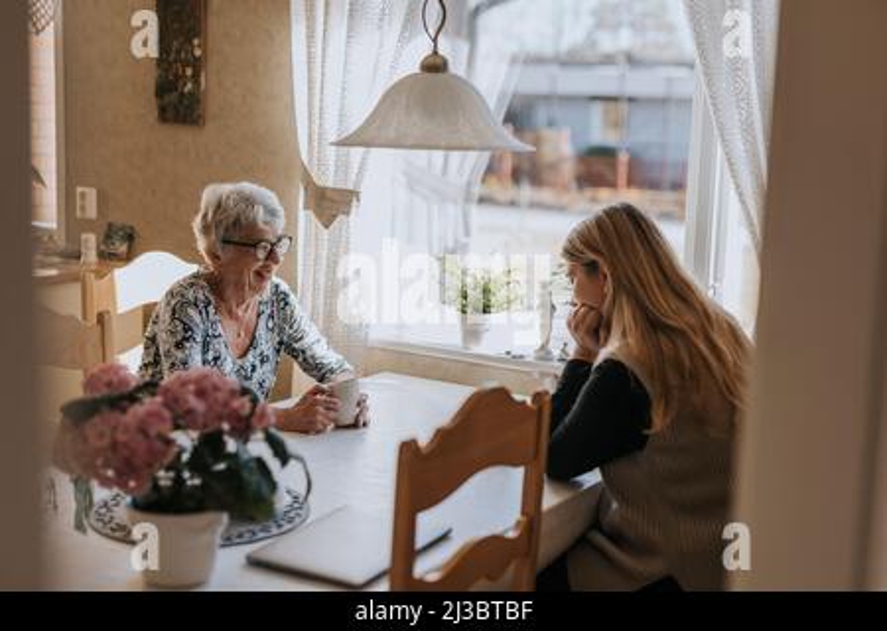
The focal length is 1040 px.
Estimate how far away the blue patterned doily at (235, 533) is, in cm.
164.2
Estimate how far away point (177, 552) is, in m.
1.40
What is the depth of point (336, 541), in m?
1.55
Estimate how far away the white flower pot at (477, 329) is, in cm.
296.9
